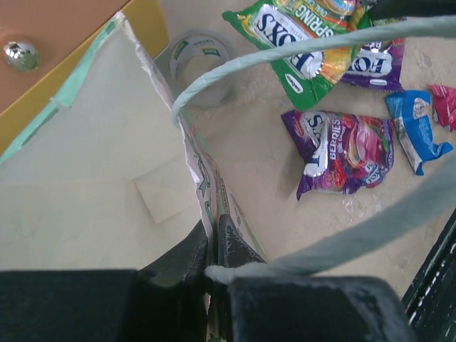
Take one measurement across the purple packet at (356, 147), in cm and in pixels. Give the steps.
Actual span ≈ 12.0 cm
Opposite edges: (300, 154), (392, 144)
Span in the image = √((392 - 300)² + (154 - 144)²) = 93 px
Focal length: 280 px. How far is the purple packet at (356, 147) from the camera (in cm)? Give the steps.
Depth = focal length · actual span / span in the image = 280 · 12.0 / 93 = 36.1 cm
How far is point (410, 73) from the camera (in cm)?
40.6
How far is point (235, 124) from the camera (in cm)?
39.3
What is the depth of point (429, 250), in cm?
38.0
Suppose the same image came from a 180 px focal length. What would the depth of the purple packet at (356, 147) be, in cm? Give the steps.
Depth = focal length · actual span / span in the image = 180 · 12.0 / 93 = 23.2 cm
